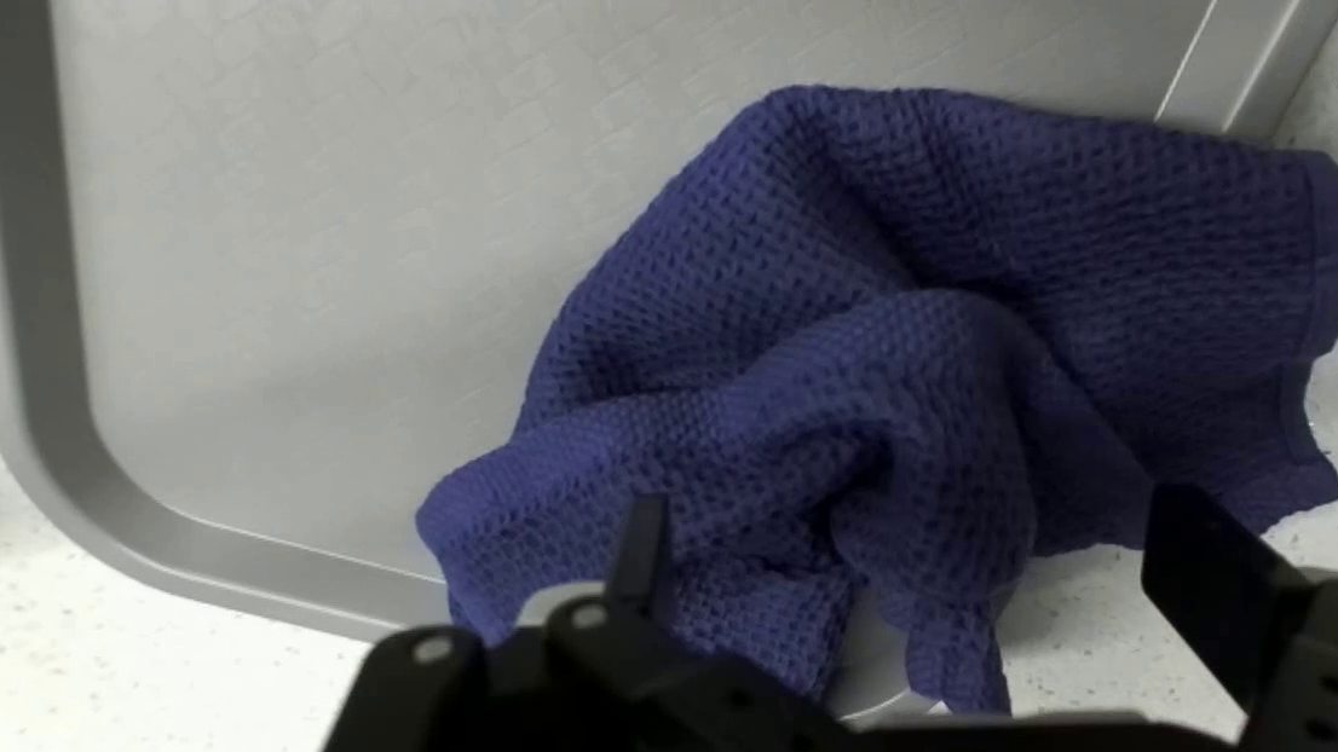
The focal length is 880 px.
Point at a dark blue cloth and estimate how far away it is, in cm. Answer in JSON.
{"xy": [834, 364], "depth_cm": 19.8}
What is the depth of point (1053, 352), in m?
0.22
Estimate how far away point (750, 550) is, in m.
0.23
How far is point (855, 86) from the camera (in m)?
0.21
